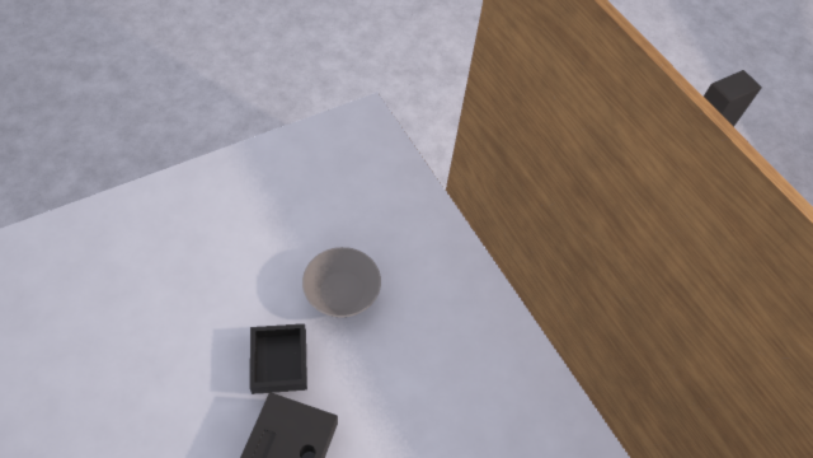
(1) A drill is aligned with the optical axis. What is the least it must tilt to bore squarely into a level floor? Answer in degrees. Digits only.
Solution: 32
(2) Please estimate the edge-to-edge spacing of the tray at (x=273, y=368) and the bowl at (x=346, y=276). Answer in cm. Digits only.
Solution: 2.9
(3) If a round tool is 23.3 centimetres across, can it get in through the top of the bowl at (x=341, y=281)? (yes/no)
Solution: no
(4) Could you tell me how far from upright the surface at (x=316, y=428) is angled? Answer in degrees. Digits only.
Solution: 90
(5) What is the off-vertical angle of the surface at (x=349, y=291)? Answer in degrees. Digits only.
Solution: 90
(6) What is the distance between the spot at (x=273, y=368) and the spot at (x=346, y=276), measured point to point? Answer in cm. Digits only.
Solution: 20.0
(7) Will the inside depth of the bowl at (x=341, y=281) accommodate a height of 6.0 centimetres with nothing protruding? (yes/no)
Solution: no
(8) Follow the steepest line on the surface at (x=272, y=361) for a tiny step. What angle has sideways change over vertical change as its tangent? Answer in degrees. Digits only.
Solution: 90
